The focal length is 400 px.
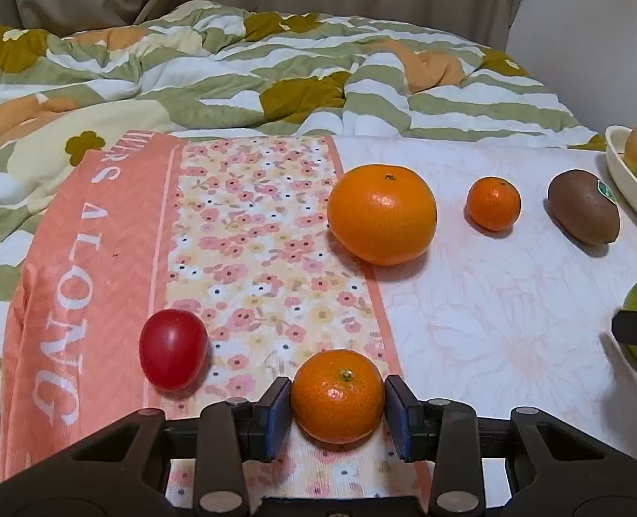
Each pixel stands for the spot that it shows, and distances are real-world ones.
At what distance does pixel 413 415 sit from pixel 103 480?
8.3 centimetres

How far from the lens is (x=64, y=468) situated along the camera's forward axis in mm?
60

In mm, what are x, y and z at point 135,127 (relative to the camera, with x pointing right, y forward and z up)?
(-295, 576, 215)

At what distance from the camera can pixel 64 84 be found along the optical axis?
2.162ft

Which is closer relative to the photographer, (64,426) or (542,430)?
(542,430)

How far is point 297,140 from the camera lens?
0.286 m

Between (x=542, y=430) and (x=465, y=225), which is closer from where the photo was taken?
(x=542, y=430)

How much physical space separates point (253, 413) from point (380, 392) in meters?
0.051

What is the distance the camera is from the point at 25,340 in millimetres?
142

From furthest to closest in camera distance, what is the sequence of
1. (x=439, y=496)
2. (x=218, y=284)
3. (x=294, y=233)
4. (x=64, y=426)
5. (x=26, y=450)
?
(x=294, y=233) > (x=218, y=284) > (x=64, y=426) > (x=26, y=450) > (x=439, y=496)

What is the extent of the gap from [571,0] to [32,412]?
142.5cm

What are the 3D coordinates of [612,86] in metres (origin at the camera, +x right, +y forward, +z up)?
(0.791, 0.809, 0.502)

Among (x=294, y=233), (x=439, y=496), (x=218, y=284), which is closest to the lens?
(x=439, y=496)

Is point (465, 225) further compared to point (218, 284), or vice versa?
point (465, 225)

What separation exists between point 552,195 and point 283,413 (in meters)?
0.242

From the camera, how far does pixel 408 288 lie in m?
0.207

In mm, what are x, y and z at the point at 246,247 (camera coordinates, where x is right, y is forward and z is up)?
(-39, 216, 6)

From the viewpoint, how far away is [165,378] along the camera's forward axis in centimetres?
14.9

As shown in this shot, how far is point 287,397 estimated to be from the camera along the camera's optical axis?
0.136m

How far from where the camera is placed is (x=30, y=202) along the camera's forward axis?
49.3 cm

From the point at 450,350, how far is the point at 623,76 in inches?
42.84

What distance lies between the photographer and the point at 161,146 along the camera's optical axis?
0.268m

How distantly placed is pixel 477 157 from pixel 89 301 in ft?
0.956
